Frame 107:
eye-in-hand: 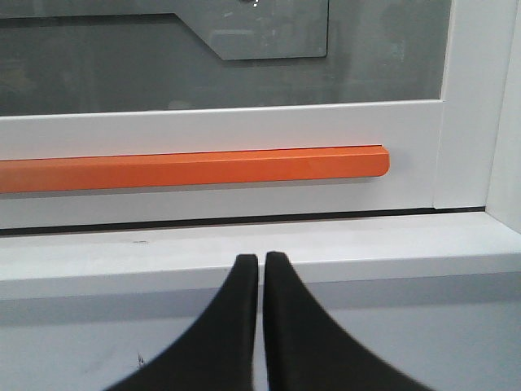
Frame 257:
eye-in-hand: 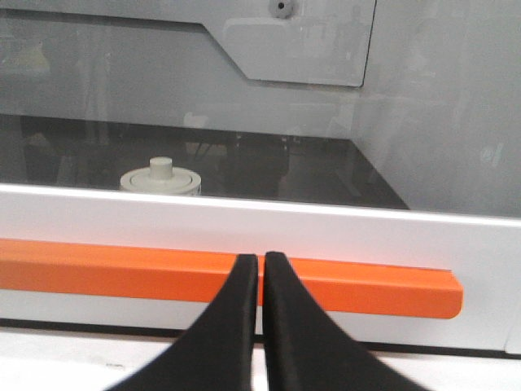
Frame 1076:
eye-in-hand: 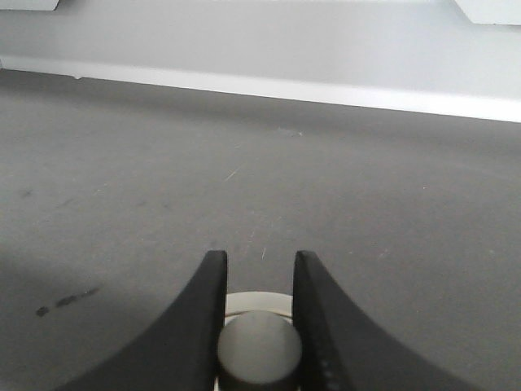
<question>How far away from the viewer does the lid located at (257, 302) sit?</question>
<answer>214 mm.</answer>
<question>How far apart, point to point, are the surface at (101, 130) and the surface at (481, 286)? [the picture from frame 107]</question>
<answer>359 mm.</answer>
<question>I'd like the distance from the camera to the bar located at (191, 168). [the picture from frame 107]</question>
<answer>342 mm.</answer>
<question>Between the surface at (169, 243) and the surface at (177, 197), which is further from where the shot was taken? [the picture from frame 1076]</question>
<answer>The surface at (177, 197).</answer>
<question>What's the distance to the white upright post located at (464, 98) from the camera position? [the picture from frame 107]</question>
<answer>356 mm.</answer>
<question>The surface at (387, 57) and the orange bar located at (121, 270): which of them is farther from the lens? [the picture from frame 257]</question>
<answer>The surface at (387, 57).</answer>
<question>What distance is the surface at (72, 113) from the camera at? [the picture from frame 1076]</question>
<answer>626 mm.</answer>
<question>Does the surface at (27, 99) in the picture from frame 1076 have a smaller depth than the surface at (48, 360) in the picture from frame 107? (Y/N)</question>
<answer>N.</answer>
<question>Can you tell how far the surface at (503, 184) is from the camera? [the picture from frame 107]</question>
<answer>370 mm.</answer>
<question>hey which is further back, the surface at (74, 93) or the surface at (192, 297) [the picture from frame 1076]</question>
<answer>The surface at (74, 93).</answer>
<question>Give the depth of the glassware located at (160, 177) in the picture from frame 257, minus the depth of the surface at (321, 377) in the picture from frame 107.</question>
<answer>335 mm.</answer>
